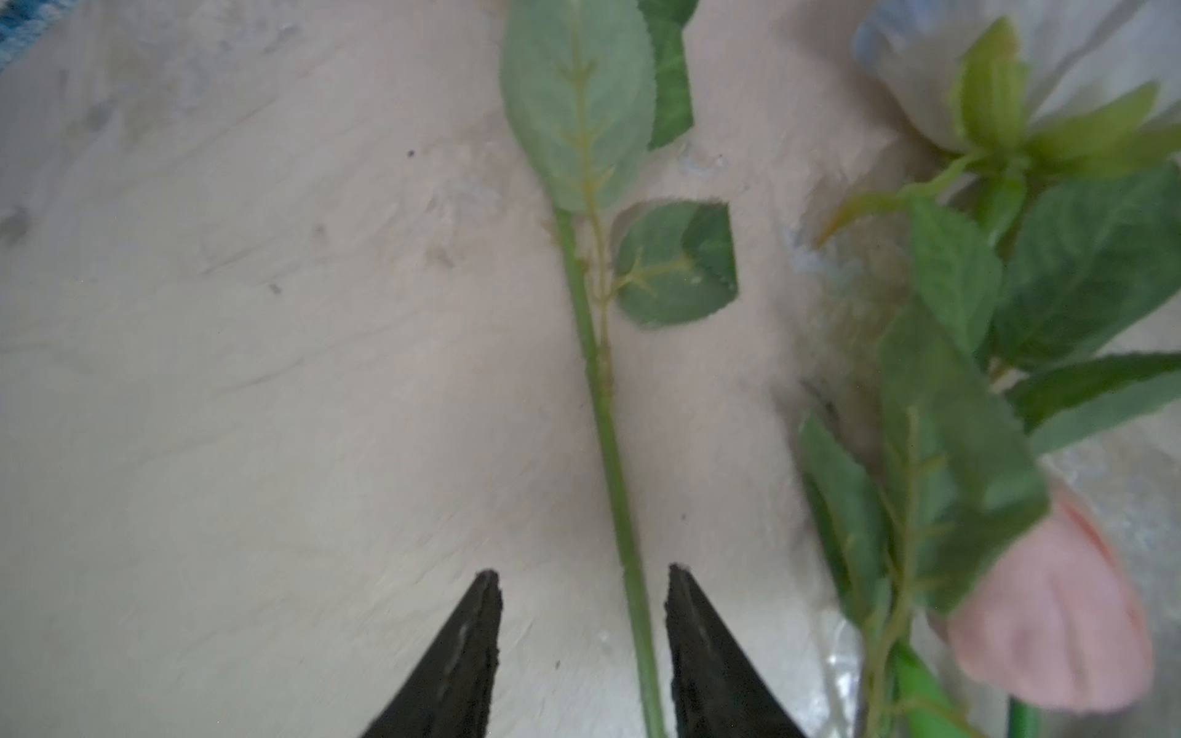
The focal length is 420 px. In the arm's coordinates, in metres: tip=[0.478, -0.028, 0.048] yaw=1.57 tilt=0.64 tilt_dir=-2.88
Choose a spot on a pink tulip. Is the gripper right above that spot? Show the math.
Pink tulip: at (1047, 634)
Going straight down, the gripper lands at: (596, 564)
Offset right in the image ≈ 0.091 m
Offset up in the image ≈ 0.000 m
Image right, in the arm's axes = (cos(yaw), sin(yaw)) = (cos(1.57), sin(1.57)) = (0.001, 1.000)
Image up, in the arm's axes = (-sin(yaw), cos(yaw)) = (-1.000, 0.001)
Move = offset right × image right + offset up × image up = 0.091 × (0.001, 1.000) + 0.000 × (-1.000, 0.001) = (0.000, 0.091) m
Target = tip + move = (0.478, -0.028) + (0.000, 0.091) = (0.478, 0.063) m
Distance to move = √(0.000² + 0.091²) = 0.091 m
Lined up (within 0.02 m)? 0.091 ≥ 0.02, so no
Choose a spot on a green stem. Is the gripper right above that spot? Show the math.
Green stem: at (600, 398)
Going straight down, the gripper lands at: (596, 564)
Offset right in the image ≈ 0.001 m
Offset up in the image ≈ 0.045 m
Image right, in the arm's axes = (cos(yaw), sin(yaw)) = (cos(1.57), sin(1.57)) = (0.001, 1.000)
Image up, in the arm's axes = (-sin(yaw), cos(yaw)) = (-1.000, 0.001)
Move = offset right × image right + offset up × image up = 0.001 × (0.001, 1.000) + 0.045 × (-1.000, 0.001) = (-0.045, 0.001) m
Target = tip + move = (0.478, -0.028) + (-0.045, 0.001) = (0.433, -0.027) m
Distance to move = √((-0.045)² + 0.001²) = 0.045 m
Lined up (within 0.02 m)? 0.045 ≥ 0.02, so no
